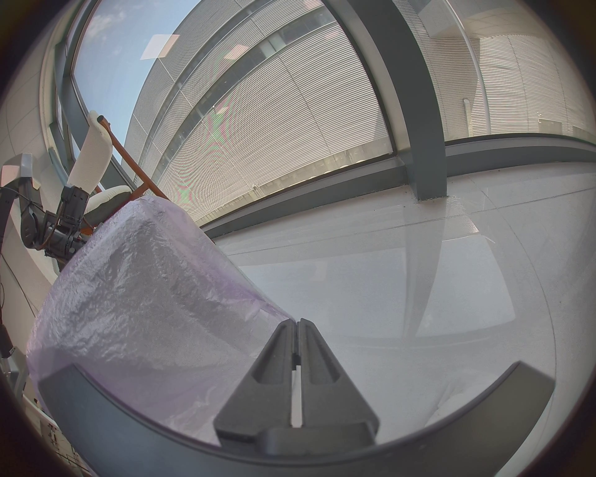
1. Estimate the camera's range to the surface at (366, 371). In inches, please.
It's roughly 5.6 in from the lens.
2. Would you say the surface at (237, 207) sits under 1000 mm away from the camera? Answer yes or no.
yes
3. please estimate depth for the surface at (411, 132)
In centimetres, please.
That's 19.3 cm.
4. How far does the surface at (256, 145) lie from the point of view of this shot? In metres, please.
That's 0.455 m.
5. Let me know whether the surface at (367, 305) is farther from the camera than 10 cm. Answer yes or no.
yes
